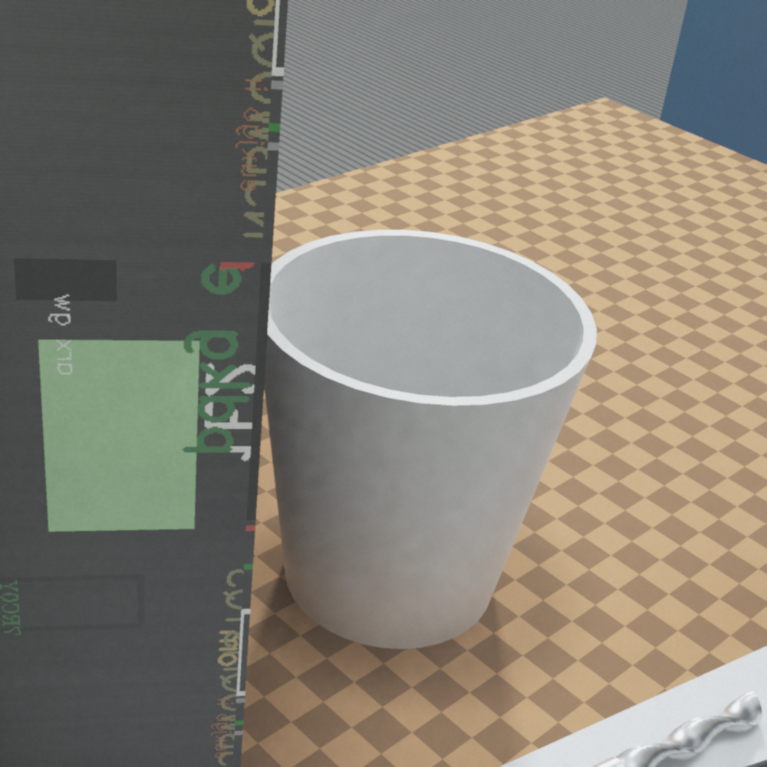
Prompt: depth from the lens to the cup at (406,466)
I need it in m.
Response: Estimated at 0.279 m.

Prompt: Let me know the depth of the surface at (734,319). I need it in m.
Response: About 0.488 m from the camera.

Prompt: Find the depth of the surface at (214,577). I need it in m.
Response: Roughly 0.211 m.

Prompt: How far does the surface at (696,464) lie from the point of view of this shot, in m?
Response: It's 0.404 m away.

